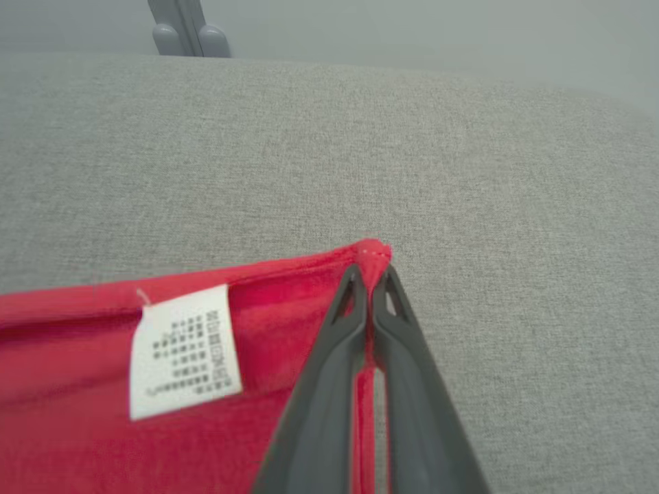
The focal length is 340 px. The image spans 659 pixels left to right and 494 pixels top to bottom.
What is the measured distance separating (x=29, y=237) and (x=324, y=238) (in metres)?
0.143

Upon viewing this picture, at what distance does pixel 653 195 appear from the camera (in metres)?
0.210

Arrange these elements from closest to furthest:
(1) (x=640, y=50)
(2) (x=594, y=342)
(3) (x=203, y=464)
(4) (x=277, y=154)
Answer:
1. (3) (x=203, y=464)
2. (2) (x=594, y=342)
3. (4) (x=277, y=154)
4. (1) (x=640, y=50)

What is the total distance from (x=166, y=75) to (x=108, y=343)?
19.8cm

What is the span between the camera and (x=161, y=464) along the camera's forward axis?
0.129 metres

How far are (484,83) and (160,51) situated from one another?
1.624 feet

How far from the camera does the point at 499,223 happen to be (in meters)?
0.187

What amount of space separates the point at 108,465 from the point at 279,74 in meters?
0.249

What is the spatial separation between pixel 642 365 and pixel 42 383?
0.265 metres

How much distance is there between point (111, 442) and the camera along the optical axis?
0.130 metres

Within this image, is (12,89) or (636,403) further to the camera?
(12,89)

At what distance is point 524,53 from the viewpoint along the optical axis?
48.2 cm

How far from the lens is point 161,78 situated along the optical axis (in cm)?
24.5

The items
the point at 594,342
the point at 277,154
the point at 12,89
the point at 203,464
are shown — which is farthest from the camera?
the point at 12,89

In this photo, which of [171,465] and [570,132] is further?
[570,132]

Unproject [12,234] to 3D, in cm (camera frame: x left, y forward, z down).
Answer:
(15.5, 17.2, -0.6)

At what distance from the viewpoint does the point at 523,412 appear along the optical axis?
0.139 meters

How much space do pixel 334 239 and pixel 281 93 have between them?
0.128 meters

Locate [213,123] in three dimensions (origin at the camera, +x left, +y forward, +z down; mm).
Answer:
(73, 218, -78)

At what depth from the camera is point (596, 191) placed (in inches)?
8.08

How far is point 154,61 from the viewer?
259 mm

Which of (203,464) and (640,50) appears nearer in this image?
(203,464)

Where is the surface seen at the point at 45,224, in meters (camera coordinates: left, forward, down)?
(0.141, 0.176, -0.011)
